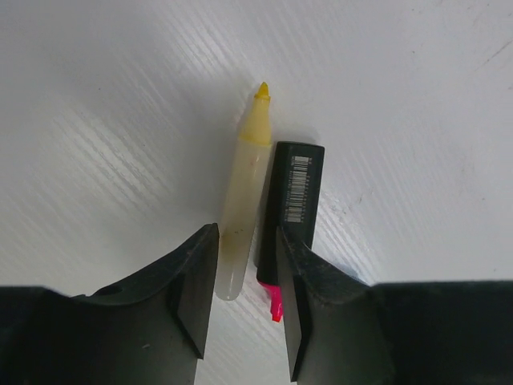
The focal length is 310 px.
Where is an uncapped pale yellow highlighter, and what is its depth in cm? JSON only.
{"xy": [240, 200], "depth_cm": 15.0}
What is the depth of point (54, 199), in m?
0.14
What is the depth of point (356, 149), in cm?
16.1
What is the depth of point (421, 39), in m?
0.15
